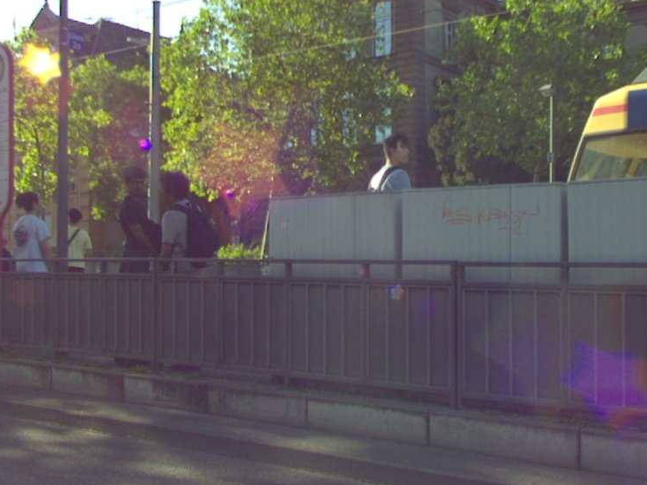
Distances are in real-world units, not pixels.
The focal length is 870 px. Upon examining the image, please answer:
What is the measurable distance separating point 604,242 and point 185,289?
134 inches

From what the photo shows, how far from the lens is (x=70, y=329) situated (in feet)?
26.1

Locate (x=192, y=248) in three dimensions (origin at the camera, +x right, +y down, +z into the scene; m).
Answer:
(-1.10, 0.05, 7.23)

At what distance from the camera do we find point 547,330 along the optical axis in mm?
5242

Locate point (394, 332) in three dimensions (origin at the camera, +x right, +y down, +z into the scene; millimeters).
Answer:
(476, 590, 5898)

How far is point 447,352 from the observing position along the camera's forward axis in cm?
561

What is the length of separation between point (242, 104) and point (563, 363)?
2981 cm

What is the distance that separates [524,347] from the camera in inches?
210

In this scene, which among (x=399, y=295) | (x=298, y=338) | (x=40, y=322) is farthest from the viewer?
(x=40, y=322)

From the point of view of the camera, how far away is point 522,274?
5.46m

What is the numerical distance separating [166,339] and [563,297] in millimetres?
3445

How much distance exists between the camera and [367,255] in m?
6.14

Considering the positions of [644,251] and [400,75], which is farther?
[400,75]

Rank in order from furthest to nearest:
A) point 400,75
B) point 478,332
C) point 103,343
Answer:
point 400,75
point 103,343
point 478,332

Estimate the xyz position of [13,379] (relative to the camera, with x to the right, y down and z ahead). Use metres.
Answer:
(-2.97, 1.27, 8.27)

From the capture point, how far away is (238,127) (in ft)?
125

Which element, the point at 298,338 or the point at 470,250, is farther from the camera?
the point at 298,338

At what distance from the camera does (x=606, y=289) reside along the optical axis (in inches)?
198

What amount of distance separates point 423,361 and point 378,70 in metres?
41.0

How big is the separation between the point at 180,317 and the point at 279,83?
2942 cm

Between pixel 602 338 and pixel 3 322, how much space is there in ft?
19.7

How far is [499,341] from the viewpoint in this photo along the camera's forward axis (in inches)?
214

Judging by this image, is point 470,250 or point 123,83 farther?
point 123,83
